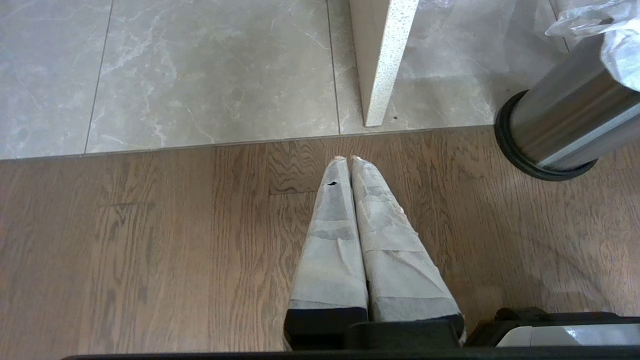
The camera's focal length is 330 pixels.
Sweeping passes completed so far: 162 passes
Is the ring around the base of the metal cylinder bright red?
No, it's black.

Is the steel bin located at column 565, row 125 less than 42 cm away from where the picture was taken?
No.

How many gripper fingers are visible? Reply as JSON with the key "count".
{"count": 2}

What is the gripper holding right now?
Nothing.

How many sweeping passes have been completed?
162 passes have been completed so far.

